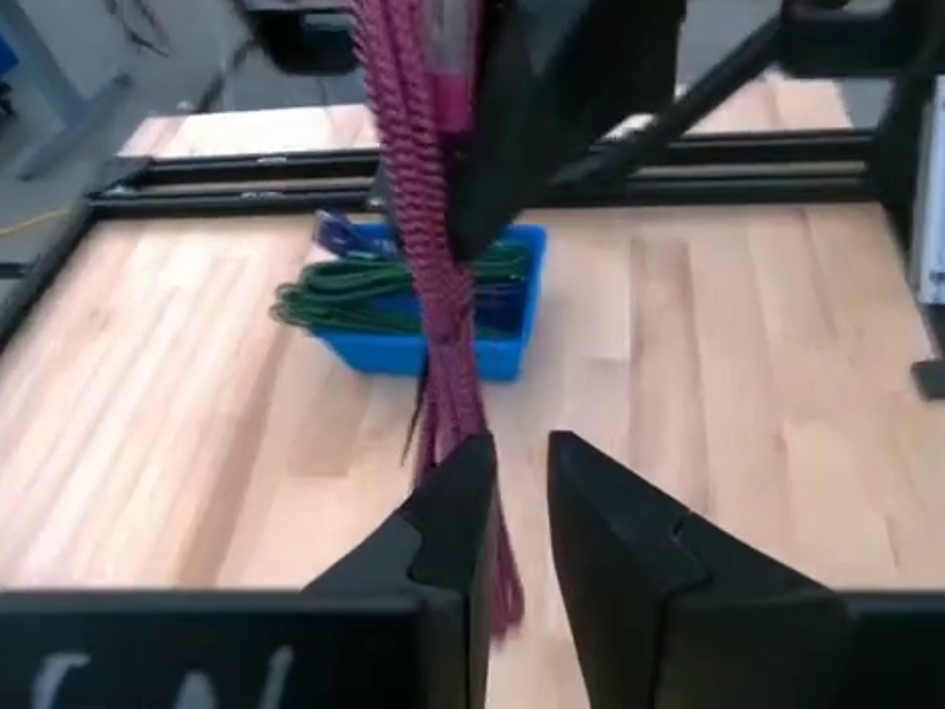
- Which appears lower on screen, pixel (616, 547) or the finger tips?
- pixel (616, 547)
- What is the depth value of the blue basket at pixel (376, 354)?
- 45.2cm
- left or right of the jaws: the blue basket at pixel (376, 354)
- left
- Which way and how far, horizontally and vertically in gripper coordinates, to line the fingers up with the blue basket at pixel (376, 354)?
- left 7.3cm; down 10.1cm
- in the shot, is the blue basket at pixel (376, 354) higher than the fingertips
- yes
